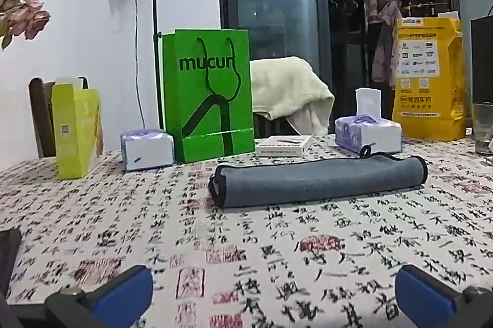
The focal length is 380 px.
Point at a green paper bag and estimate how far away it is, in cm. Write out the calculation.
Position in the image: (207, 77)
Edge pixels: (164, 97), (250, 92)
Size in the image = √((250 − 164)² + (97 − 92)²) = 86 px
True size ≈ 18.3 cm
Distance = focal length × true size / size in the image = 380 × 18.3 / 86 = 80.9 cm
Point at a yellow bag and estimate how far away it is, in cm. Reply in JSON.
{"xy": [431, 79], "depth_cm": 84.9}
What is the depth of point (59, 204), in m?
0.503
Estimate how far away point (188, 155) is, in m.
0.747
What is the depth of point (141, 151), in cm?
69.0
